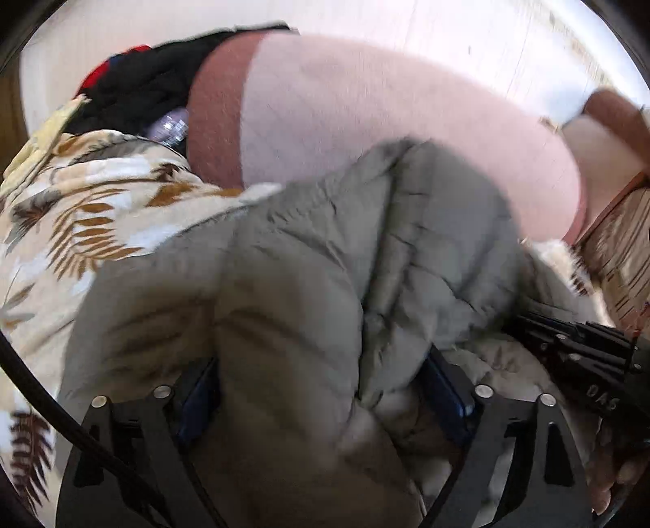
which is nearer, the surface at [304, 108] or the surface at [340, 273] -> The surface at [340, 273].
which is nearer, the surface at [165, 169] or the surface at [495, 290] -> The surface at [495, 290].
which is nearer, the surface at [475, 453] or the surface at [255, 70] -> The surface at [475, 453].
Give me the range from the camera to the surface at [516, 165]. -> 0.273 m.
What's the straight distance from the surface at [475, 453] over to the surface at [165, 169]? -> 0.380 m.
